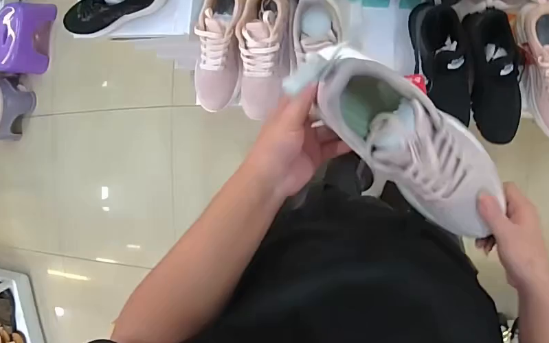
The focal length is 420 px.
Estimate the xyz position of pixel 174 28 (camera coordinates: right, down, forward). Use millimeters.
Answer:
(-222, -306, 852)

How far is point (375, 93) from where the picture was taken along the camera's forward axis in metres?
0.379

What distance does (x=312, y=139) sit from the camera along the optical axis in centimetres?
42.8

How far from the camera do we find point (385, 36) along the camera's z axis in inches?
28.58

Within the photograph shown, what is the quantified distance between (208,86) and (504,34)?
53.9 centimetres

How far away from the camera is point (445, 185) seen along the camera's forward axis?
1.164ft

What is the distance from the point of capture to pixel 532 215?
1.204ft

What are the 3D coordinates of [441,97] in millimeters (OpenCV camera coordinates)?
(268, -127, 645)

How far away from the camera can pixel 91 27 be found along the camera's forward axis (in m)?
0.860

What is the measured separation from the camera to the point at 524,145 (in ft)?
3.946

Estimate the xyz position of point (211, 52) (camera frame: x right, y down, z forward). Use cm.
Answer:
(-11.7, -21.4, 73.4)

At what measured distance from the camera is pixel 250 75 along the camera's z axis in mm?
741

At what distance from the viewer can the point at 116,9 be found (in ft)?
2.663
